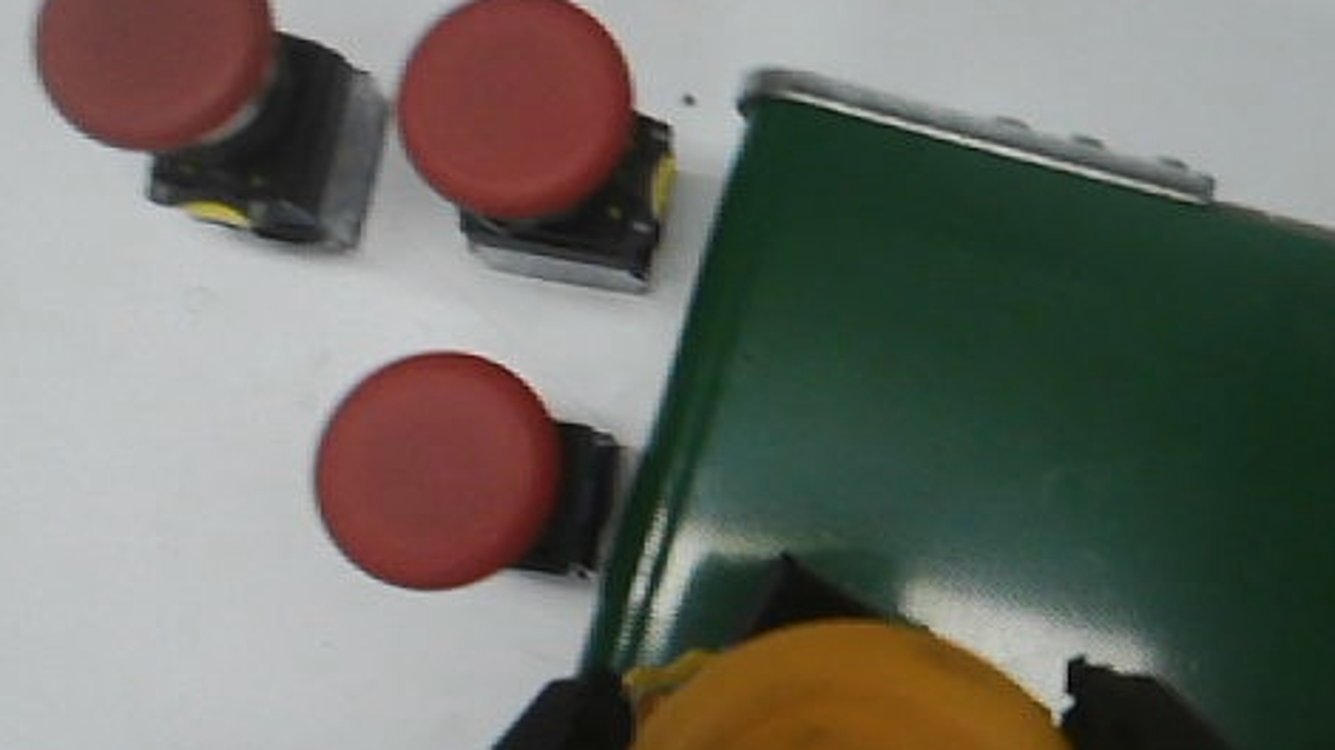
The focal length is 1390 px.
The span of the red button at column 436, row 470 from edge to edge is 3.8 centimetres.
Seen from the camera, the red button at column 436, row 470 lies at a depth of 21.9 centimetres.
